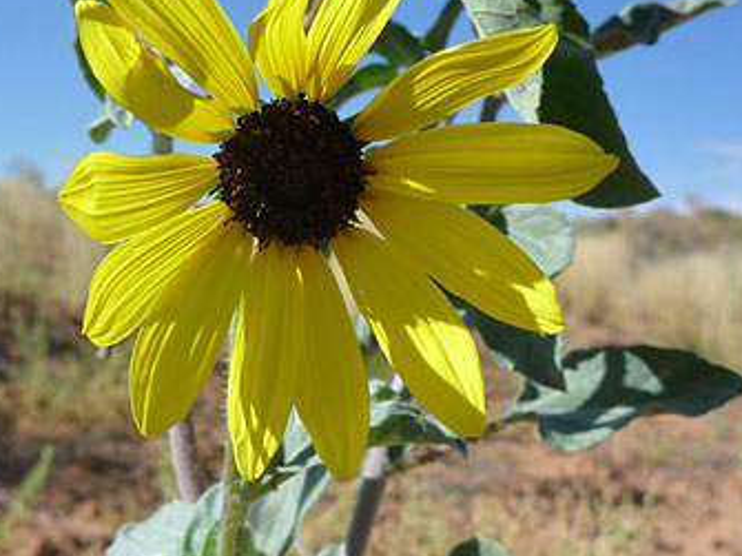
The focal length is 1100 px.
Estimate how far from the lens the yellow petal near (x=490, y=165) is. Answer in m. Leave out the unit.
0.147

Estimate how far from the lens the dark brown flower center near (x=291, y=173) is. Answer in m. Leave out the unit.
0.151

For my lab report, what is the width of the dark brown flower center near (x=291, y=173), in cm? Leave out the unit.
2.1

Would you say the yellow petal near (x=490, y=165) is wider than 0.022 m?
no

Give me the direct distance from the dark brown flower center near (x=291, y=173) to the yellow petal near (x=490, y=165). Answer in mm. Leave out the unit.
27

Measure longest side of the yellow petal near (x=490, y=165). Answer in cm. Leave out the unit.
3.4

